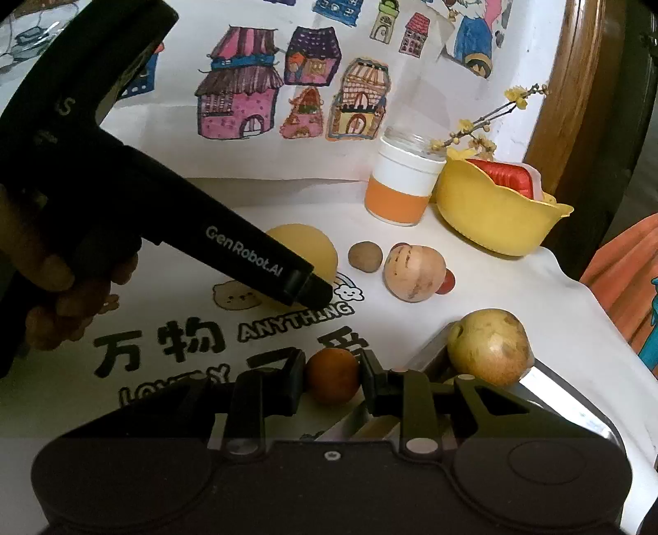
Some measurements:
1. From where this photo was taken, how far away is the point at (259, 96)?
It's about 24 centimeters away.
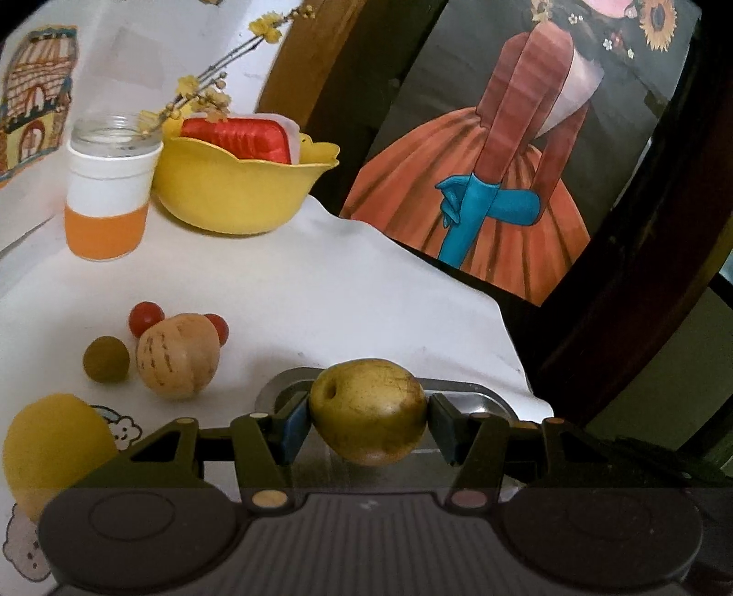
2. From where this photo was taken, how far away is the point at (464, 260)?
It's about 78 centimeters away.
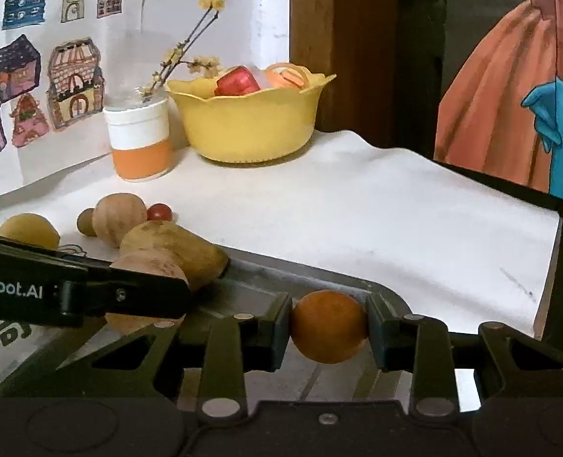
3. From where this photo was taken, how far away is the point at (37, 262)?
It's about 9 centimeters away.
